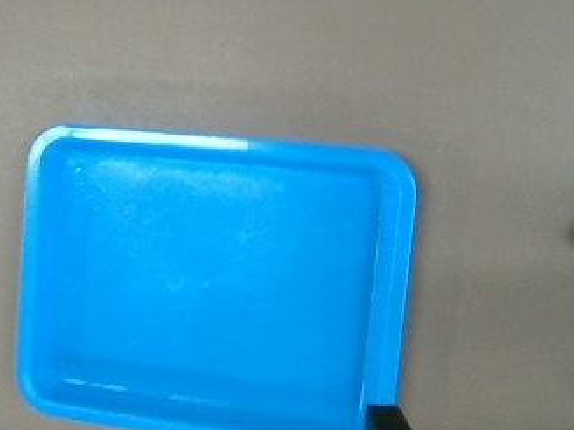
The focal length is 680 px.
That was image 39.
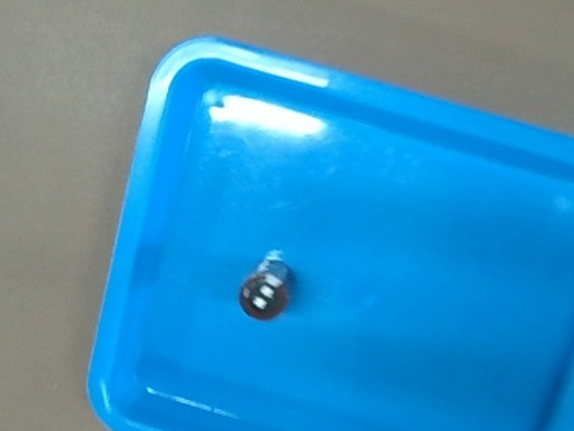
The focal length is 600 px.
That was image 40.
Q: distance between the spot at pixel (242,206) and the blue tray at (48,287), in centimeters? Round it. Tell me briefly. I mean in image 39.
19cm
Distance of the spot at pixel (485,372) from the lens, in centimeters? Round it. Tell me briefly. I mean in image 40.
Roughly 39cm from the viewpoint.
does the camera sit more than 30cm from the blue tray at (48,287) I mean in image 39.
yes
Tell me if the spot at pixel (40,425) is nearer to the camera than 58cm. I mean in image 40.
yes
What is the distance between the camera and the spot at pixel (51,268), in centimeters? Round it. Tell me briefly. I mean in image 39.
It's roughly 60cm from the lens.
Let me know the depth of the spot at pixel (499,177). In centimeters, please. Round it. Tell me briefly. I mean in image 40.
The spot at pixel (499,177) sits about 38cm away.
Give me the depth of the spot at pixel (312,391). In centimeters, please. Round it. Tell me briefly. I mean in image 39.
60cm, roughly.
